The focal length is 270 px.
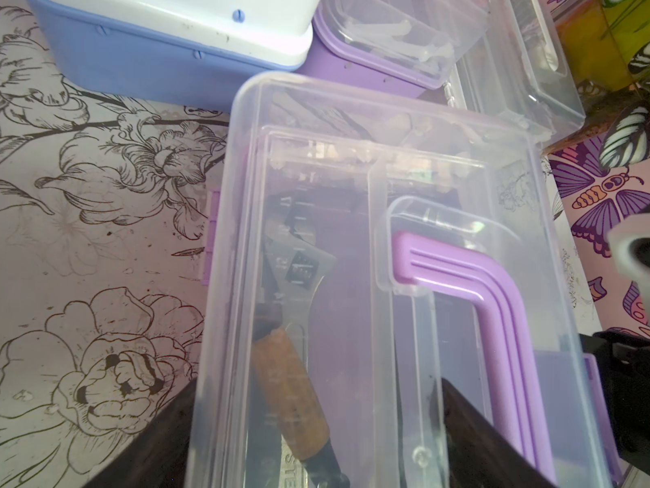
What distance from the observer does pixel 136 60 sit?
0.520ft

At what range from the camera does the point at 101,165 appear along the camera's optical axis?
6.84 inches

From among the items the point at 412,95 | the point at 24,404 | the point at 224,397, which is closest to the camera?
the point at 224,397

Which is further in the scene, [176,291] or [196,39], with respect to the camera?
[176,291]

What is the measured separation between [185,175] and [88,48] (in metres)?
0.08

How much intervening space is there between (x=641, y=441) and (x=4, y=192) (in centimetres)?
38.9

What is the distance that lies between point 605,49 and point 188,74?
0.46 meters

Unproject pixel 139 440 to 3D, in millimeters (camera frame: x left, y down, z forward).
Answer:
(47, 46, 69)

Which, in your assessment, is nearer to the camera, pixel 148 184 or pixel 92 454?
pixel 92 454

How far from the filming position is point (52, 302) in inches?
5.89

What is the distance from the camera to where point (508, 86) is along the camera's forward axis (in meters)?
0.29

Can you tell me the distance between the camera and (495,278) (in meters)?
0.10

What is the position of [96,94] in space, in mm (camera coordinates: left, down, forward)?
(153, -94, 180)

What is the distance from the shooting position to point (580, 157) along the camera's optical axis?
0.57m

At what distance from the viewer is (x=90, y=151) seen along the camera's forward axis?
172mm

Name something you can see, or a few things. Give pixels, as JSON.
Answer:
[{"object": "wrench", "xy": [293, 275]}]

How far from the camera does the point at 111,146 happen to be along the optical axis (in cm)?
17.8

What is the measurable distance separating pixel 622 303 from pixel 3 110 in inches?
33.73
